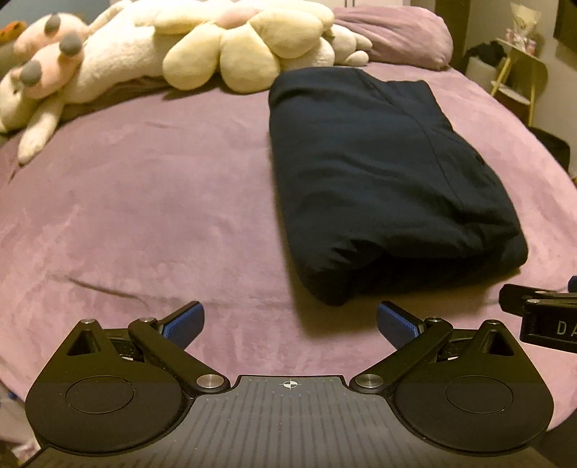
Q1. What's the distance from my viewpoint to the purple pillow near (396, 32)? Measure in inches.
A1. Estimated at 26.5 inches.

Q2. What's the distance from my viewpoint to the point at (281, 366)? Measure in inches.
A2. Estimated at 8.1 inches.

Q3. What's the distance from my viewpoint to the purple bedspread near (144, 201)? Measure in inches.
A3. Estimated at 13.8 inches.

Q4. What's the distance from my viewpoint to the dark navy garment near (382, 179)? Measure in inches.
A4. Estimated at 8.2 inches.

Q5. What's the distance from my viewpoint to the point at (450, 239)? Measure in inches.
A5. Estimated at 7.2 inches.

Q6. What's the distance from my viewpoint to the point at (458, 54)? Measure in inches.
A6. Estimated at 84.3 inches.

